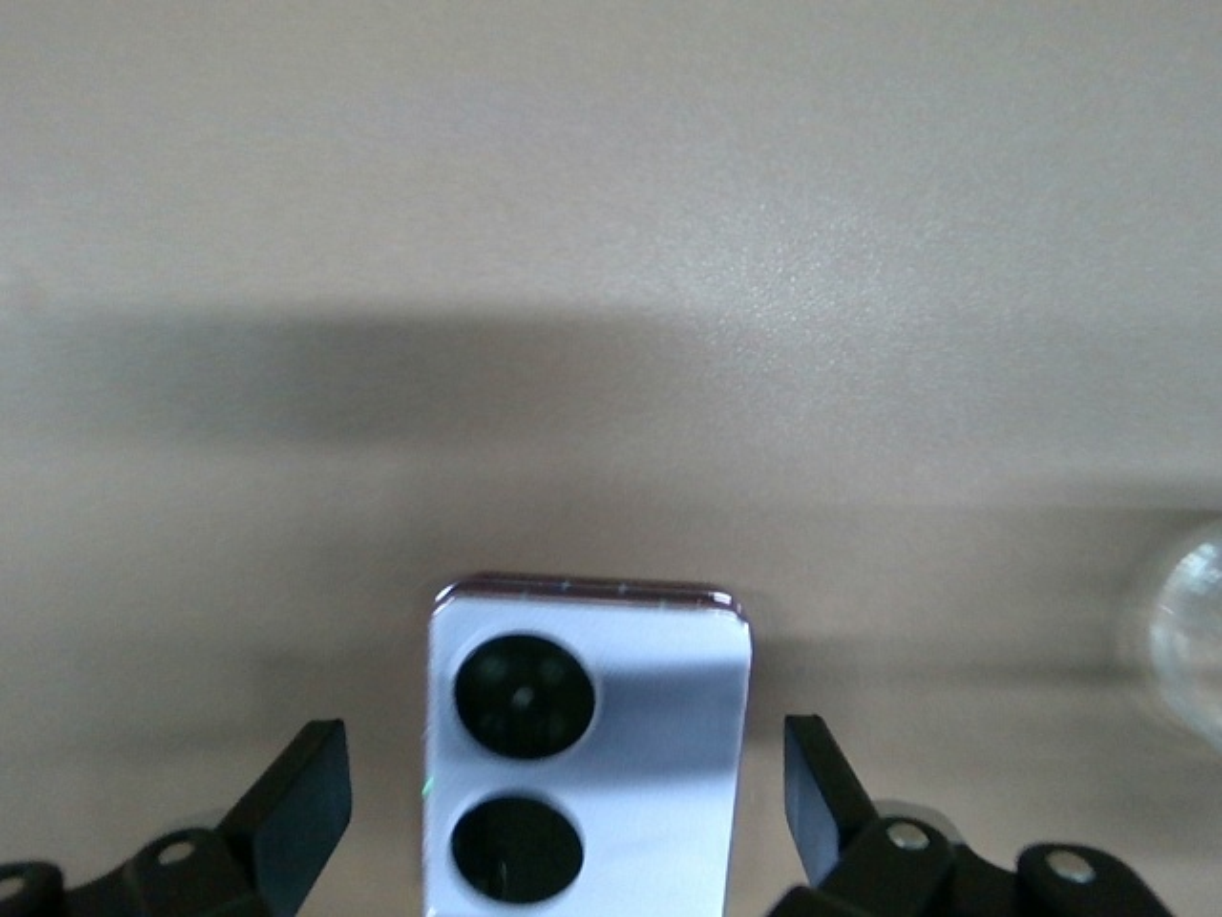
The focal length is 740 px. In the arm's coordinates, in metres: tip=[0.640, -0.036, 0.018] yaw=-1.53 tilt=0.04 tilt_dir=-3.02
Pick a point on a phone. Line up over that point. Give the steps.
Phone: at (587, 736)
Going straight down, the gripper lands at: (568, 712)
Gap right in the picture ≈ 0.005 m
Gap up in the picture ≈ -0.006 m
Picture right, in the arm's axes = (cos(yaw), sin(yaw)) = (cos(-1.53), sin(-1.53)) = (0.041, -0.999)
Picture up, in the arm's axes = (-sin(yaw), cos(yaw)) = (0.999, 0.041)
Move = gap right × picture right + gap up × picture up = 0.005 × (0.041, -0.999) + (-0.006) × (0.999, 0.041) = (-0.006, -0.005) m
New position = tip + move = (0.640, -0.036) + (-0.006, -0.005) = (0.634, -0.041) m
Length of the move = √((-0.006)² + (-0.005)²) = 0.008 m
Lined up before moving (within 0.02 m)? 0.008 < 0.02, so yes
